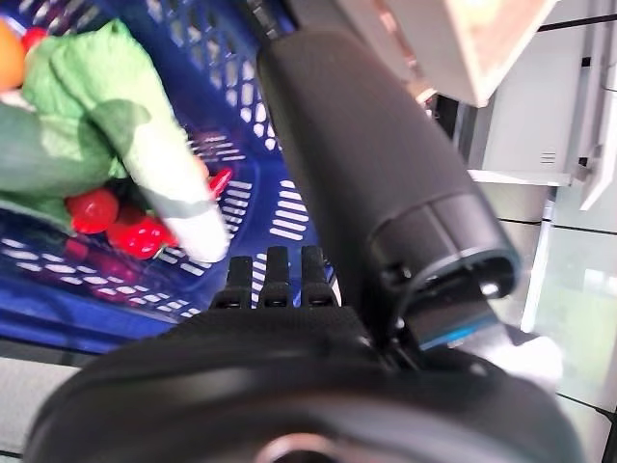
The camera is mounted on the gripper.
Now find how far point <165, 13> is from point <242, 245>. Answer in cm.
27.8
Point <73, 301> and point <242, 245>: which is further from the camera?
point <242, 245>
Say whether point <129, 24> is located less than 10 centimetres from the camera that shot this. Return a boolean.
false
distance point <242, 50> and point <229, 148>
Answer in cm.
16.5
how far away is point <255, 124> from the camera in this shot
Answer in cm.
37.7
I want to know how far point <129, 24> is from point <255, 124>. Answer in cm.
16.1
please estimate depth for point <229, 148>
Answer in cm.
43.6
